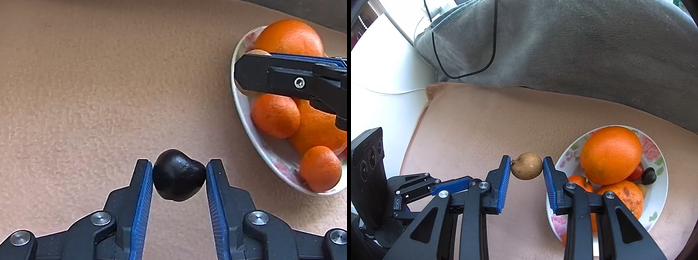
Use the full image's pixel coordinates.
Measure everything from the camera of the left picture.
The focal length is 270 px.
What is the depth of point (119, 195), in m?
0.091
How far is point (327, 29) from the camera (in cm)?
37.9
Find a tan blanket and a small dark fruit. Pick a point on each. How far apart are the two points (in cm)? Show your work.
Tan blanket: at (9, 92), depth ~ 16.6 cm
Small dark fruit: at (178, 176), depth ~ 11.3 cm
Offset across the image ~ 12.7 cm
Depth offset = 16.6 - 11.3 = 5.3 cm
Distance = sqrt(offset across the image**2 + depth offset**2) = sqrt(12.7**2 + 5.3**2) = 13.8 cm
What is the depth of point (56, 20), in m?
0.205
